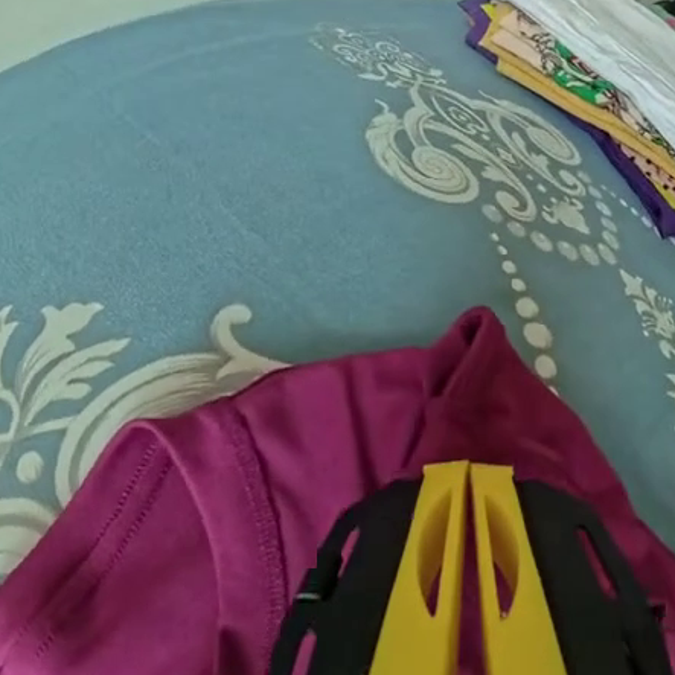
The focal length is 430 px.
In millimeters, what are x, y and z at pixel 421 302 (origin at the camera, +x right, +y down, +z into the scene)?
(68, -30, 357)

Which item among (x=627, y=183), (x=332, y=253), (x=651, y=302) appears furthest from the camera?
(x=627, y=183)

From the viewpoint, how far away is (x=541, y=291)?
40.0 cm

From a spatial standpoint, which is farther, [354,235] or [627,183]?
[627,183]

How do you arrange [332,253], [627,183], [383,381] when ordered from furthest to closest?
[627,183], [332,253], [383,381]

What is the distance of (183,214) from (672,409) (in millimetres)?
513

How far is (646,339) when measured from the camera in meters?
0.411

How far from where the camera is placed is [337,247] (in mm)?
368

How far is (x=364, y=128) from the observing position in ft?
1.532

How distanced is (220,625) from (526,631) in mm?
212

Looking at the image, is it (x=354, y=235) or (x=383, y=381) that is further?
(x=354, y=235)

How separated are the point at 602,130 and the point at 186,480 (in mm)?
753

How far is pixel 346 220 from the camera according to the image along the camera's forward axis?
38.7 centimetres

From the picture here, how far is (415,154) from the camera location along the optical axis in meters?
0.462

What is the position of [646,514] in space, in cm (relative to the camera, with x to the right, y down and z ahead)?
(28.0, 14.8, 29.3)

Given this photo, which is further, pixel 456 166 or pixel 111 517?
pixel 456 166

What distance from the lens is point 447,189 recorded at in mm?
442

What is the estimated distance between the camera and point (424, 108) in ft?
1.711

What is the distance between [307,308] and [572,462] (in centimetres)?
24.0

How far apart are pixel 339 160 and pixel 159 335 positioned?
0.795 ft

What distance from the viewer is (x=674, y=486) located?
315mm

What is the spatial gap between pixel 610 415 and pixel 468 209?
0.253 m

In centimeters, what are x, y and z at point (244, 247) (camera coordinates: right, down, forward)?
(-7.4, -7.2, 35.0)
